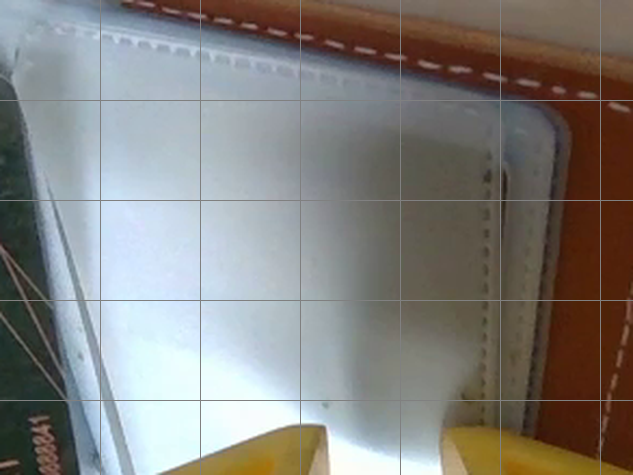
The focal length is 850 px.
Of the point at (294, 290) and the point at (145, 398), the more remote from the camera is the point at (145, 398).
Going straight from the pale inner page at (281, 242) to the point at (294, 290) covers 6 mm.
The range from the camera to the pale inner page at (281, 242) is 89 mm.
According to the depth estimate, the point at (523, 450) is 83 mm from the camera.
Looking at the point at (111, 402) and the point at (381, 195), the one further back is the point at (111, 402).
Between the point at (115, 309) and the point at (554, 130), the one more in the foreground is the point at (554, 130).
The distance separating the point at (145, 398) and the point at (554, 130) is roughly 73 mm.
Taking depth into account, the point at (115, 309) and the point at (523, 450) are 54 mm apart.
